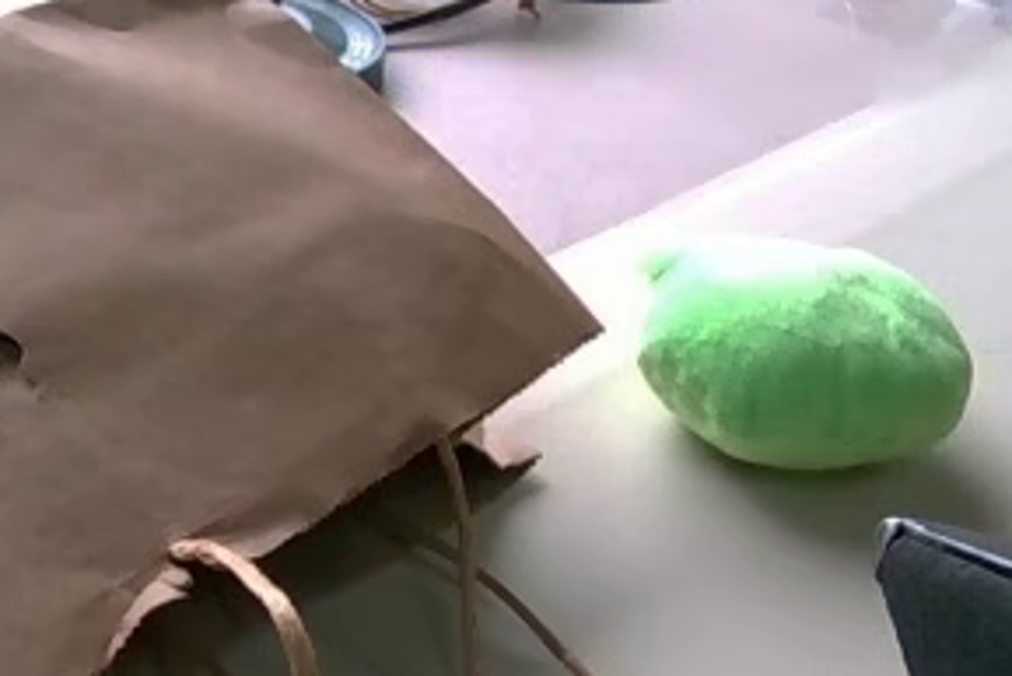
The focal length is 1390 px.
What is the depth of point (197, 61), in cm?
33.8
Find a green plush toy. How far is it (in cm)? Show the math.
Position in the image: (807, 355)
Edges: (646, 333), (969, 381)
Apparent size = sqrt((969 - 646)^2 + (381 - 333)^2) = 327 px
Physical size: about 8.3 cm
Distance = focal length * physical size / apparent size = 1390 * 8.3 / 327 = 35.3 cm
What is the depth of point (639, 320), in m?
0.43
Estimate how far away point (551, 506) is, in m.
0.36
